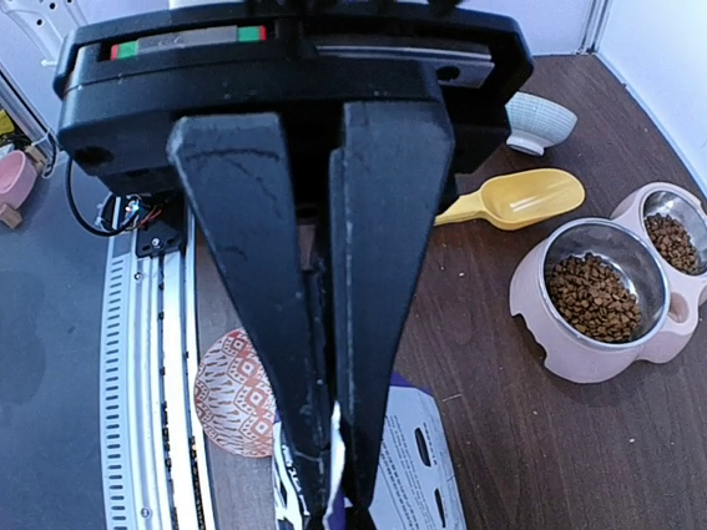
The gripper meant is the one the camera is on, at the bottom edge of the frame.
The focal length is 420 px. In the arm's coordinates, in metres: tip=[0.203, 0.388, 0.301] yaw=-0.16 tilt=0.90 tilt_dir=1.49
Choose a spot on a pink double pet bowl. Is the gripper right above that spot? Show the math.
Pink double pet bowl: pixel (670, 296)
Going straight down, the gripper lands at: (372, 506)
Offset right in the image ~ 0.317 m
Offset up in the image ~ 0.158 m
Image right, in the arm's axes = (cos(yaw), sin(yaw)) = (cos(-0.16), sin(-0.16)) = (0.987, -0.159)
Image up, in the arm's axes = (-sin(yaw), cos(yaw)) = (0.159, 0.987)
Move = offset right * image right + offset up * image up = 0.317 * (0.987, -0.159) + 0.158 * (0.159, 0.987) = (0.338, 0.106) m
Goal = tip + move = (0.203, 0.388) + (0.338, 0.106) = (0.541, 0.494) m
Distance to move = sqrt(0.338**2 + 0.106**2) = 0.354 m
Lined up (within 0.02 m)? 0.354 >= 0.02, so no
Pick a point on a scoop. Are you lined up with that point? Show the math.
Scoop: pixel (518, 200)
Going straight down, the gripper lands at: (372, 506)
Offset right in the image ~ 0.172 m
Offset up in the image ~ 0.289 m
Image right, in the arm's axes = (cos(yaw), sin(yaw)) = (cos(-0.16), sin(-0.16)) = (0.987, -0.159)
Image up, in the arm's axes = (-sin(yaw), cos(yaw)) = (0.159, 0.987)
Move = offset right * image right + offset up * image up = 0.172 * (0.987, -0.159) + 0.289 * (0.159, 0.987) = (0.216, 0.258) m
Goal = tip + move = (0.203, 0.388) + (0.216, 0.258) = (0.419, 0.646) m
Distance to move = sqrt(0.216**2 + 0.258**2) = 0.336 m
Lined up (within 0.02 m)? 0.336 >= 0.02, so no
